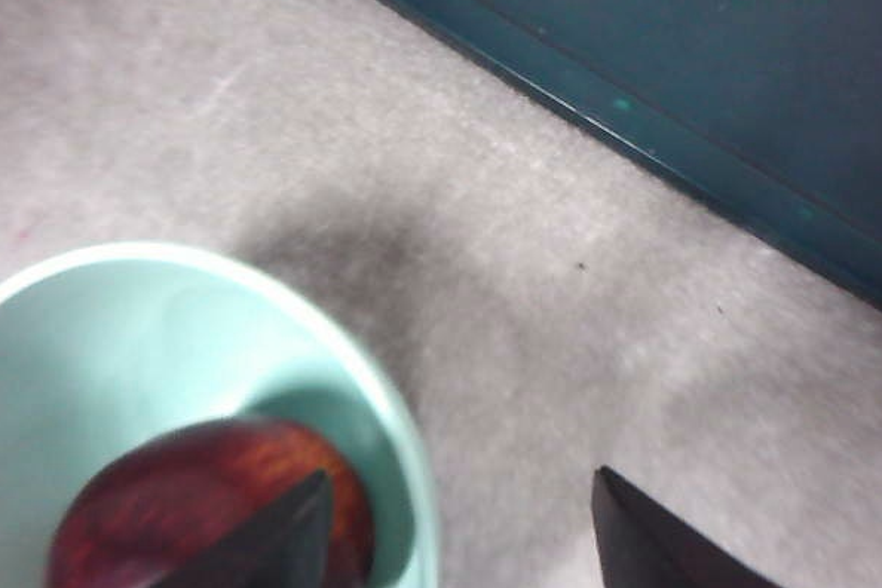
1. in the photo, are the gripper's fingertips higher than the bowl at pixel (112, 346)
No.
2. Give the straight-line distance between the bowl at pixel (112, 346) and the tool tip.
9.7 cm.
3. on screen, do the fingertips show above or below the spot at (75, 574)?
Above.
